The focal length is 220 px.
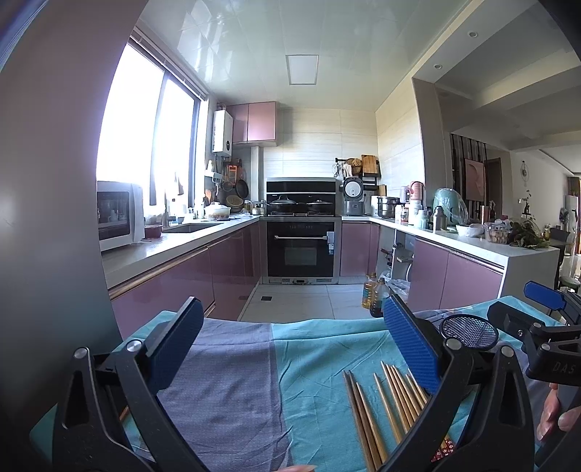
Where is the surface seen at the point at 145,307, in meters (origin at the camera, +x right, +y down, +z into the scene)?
(-0.450, 0.223, 0.546)

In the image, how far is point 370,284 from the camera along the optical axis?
189.0 centimetres

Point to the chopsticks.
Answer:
(393, 423)

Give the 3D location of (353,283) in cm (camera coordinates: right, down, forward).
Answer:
(72.0, 58.4, 256.6)

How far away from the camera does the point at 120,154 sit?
1096 mm

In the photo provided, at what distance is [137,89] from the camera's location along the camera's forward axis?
1084mm

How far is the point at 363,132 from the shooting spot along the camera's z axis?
2.814 m

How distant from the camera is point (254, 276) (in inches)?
93.58

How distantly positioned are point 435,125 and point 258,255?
91.08 inches

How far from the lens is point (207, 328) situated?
1.292 ft

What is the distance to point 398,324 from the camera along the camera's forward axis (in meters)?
0.091

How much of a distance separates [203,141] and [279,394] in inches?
99.12

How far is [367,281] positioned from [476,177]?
293.1 cm

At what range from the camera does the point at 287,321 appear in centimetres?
176.7

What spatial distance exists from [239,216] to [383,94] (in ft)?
7.364

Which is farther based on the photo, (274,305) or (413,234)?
(274,305)

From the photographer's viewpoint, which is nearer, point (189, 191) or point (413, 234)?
point (413, 234)
